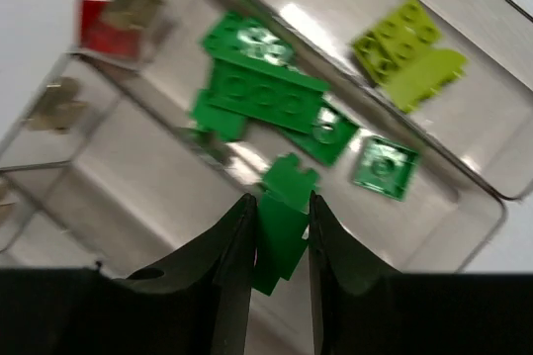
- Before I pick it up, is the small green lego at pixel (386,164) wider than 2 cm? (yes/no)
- yes
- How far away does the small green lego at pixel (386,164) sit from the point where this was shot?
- roughly 24.2 cm
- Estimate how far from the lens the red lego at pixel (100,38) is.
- roughly 21.1 cm
